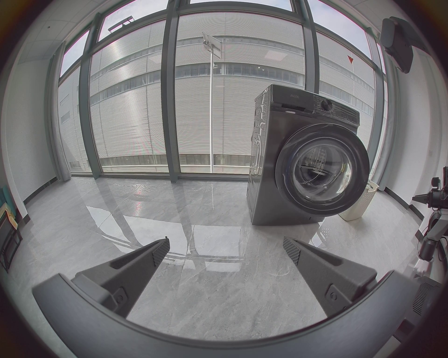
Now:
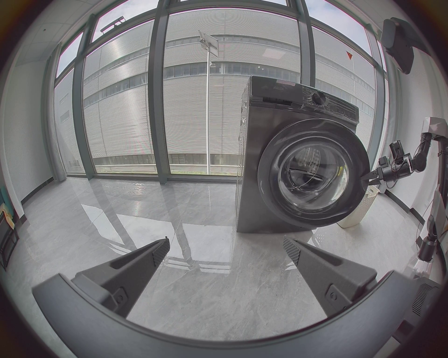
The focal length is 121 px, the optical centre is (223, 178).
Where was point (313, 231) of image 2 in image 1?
[319, 224]
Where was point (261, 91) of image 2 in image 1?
[280, 98]
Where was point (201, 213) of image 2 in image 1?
[216, 208]
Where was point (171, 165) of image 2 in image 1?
[182, 164]
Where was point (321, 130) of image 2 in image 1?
[328, 131]
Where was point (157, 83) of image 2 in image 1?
[170, 82]
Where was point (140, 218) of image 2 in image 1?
[155, 215]
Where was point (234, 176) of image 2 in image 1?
[245, 174]
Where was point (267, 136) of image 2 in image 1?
[283, 137]
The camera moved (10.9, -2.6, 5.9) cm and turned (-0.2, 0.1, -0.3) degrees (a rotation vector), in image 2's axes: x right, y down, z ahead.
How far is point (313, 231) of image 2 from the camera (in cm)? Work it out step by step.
Match in image 1: (319, 224)
Lens distortion: too large to triangulate
Estimated depth ≈ 71.6 cm
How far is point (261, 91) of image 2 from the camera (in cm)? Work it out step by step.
Match in image 1: (280, 98)
Lens distortion: too large to triangulate
Estimated depth ≈ 37.8 cm
